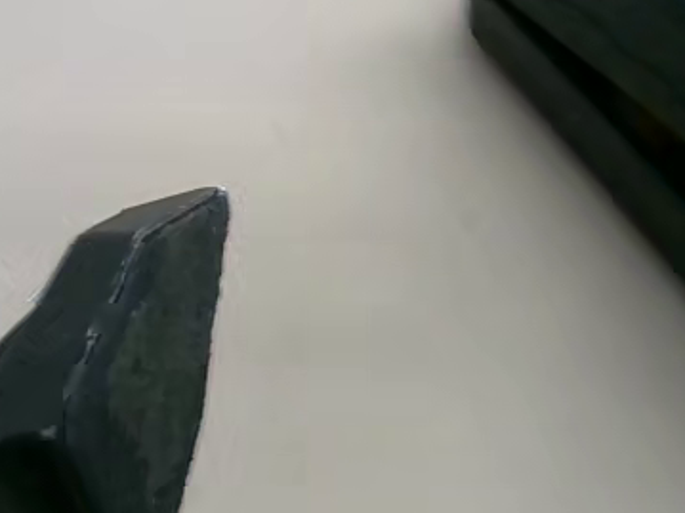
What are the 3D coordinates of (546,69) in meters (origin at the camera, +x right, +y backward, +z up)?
(0.062, -0.224, 0.057)

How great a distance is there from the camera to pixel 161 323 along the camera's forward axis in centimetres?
7.4

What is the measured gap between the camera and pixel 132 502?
2.63 inches

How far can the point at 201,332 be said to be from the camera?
8.6 cm

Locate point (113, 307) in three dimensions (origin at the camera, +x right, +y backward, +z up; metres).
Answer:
(-0.019, -0.066, -0.004)

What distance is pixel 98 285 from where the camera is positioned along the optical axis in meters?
0.068

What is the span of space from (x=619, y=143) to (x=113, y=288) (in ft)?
0.560

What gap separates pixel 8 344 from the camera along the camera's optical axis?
6.4 cm

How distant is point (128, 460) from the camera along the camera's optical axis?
6.7 cm

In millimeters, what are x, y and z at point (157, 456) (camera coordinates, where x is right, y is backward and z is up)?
(-17, -72, -19)

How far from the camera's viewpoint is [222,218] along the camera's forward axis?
0.097 m

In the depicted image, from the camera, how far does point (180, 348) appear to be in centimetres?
7.9

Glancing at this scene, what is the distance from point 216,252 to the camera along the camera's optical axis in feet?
0.310
